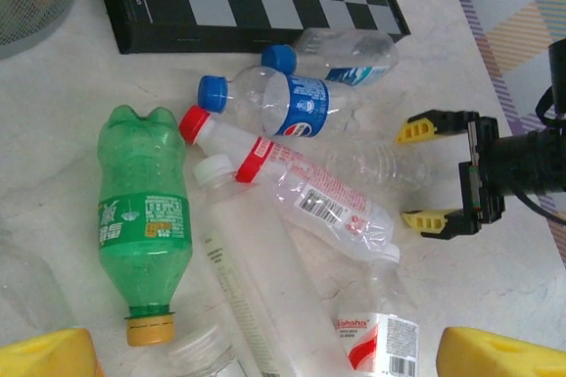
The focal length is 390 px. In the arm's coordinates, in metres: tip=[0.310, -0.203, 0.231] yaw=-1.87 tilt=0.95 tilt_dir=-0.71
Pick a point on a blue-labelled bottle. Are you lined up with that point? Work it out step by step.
Blue-labelled bottle: at (293, 100)
Where the gripper would land, going straight down: (114, 357)
Error right in the picture ≈ 0.110 m
Error up in the picture ≈ 0.209 m
Picture right, in the arm's axes = (cos(yaw), sin(yaw)) = (cos(-1.87), sin(-1.87)) = (-0.295, -0.956)
Picture up, in the arm's axes = (-sin(yaw), cos(yaw)) = (0.956, -0.295)
Move = error right · picture right + error up · picture up = 0.110 · (-0.295, -0.956) + 0.209 · (0.956, -0.295) = (0.167, -0.167) m
Goal = tip + move = (0.310, -0.203) + (0.167, -0.167) = (0.477, -0.370) m
Length of the move = √(0.167² + (-0.167)²) = 0.236 m
Lined up (within 0.02 m)? 0.236 ≥ 0.02, so no
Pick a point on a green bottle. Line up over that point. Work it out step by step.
Green bottle: at (146, 227)
Where the gripper would land, going straight down: (114, 357)
Error right in the picture ≈ -0.001 m
Error up in the picture ≈ 0.074 m
Picture right, in the arm's axes = (cos(yaw), sin(yaw)) = (cos(-1.87), sin(-1.87)) = (-0.295, -0.956)
Picture up, in the arm's axes = (-sin(yaw), cos(yaw)) = (0.956, -0.295)
Move = error right · picture right + error up · picture up = -0.001 · (-0.295, -0.956) + 0.074 · (0.956, -0.295) = (0.071, -0.021) m
Goal = tip + move = (0.310, -0.203) + (0.071, -0.021) = (0.381, -0.224) m
Length of the move = √(0.071² + (-0.021)²) = 0.074 m
Lined up before moving (within 0.02 m)? 0.074 ≥ 0.02, so no
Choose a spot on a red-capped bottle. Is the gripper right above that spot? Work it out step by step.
Red-capped bottle: at (293, 188)
Where the gripper would land, going straight down: (114, 357)
Error right in the picture ≈ 0.114 m
Error up in the picture ≈ 0.128 m
Picture right, in the arm's axes = (cos(yaw), sin(yaw)) = (cos(-1.87), sin(-1.87)) = (-0.295, -0.956)
Picture up, in the arm's axes = (-sin(yaw), cos(yaw)) = (0.956, -0.295)
Move = error right · picture right + error up · picture up = 0.114 · (-0.295, -0.956) + 0.128 · (0.956, -0.295) = (0.089, -0.147) m
Goal = tip + move = (0.310, -0.203) + (0.089, -0.147) = (0.399, -0.350) m
Length of the move = √(0.089² + (-0.147)²) = 0.172 m
Lined up (within 0.02 m)? 0.172 ≥ 0.02, so no
